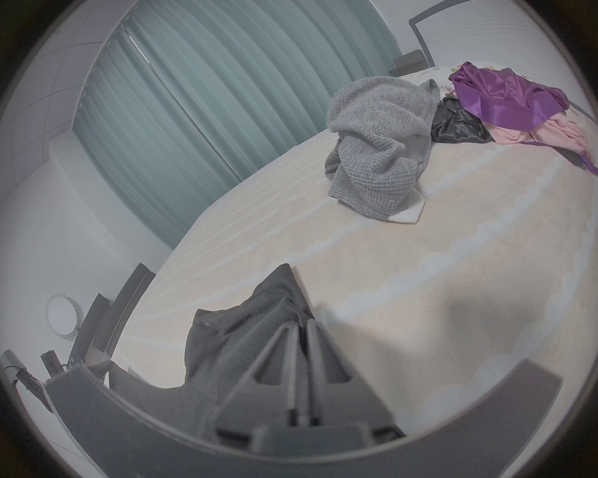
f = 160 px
How far off is the surface at (384, 213) from whoever took this picture?
~13.4 cm

Could you check which is nearer to the camera, the surface at (186, 190) or the surface at (283, 137)?
the surface at (283, 137)

What depth does the camera see the surface at (152, 209) at?
~159.6 cm

